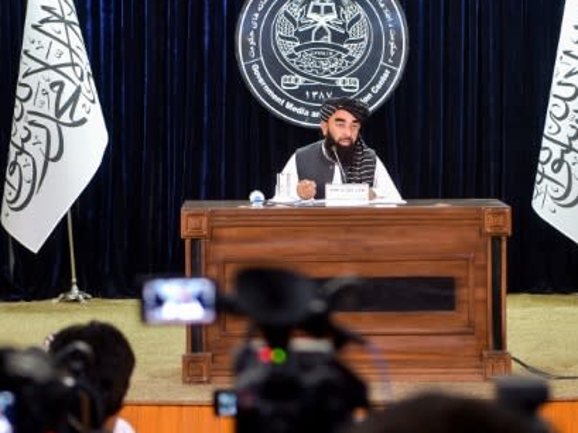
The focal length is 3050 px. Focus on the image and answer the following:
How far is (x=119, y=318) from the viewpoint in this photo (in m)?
15.5

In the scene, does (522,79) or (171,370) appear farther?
(522,79)

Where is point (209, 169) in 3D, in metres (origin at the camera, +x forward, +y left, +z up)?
(17.27, 0.45, 0.26)

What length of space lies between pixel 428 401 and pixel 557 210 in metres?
13.5

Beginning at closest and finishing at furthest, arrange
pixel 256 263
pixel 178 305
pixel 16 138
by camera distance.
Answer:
1. pixel 178 305
2. pixel 256 263
3. pixel 16 138

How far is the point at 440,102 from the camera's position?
17225 millimetres

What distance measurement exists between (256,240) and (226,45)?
568 cm

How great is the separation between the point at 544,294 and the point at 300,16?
7.09 ft

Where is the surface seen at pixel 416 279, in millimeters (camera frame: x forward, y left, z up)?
(11588, -484, -242)

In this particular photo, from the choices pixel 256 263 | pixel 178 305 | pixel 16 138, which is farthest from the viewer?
pixel 16 138

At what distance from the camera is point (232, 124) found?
678 inches

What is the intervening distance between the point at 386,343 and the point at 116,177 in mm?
5897

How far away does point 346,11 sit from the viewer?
16.9m

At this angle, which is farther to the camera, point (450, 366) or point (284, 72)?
point (284, 72)

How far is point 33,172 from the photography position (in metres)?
15.6

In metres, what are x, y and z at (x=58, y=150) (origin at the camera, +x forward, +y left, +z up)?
(15.45, 1.17, 0.34)

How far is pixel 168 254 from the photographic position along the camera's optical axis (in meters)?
17.3

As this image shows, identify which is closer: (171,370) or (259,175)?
(171,370)

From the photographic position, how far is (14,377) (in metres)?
3.69

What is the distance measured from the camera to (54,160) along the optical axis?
15.5m

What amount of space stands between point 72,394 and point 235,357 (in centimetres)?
71

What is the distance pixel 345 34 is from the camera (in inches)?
664

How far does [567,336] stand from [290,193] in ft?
5.80
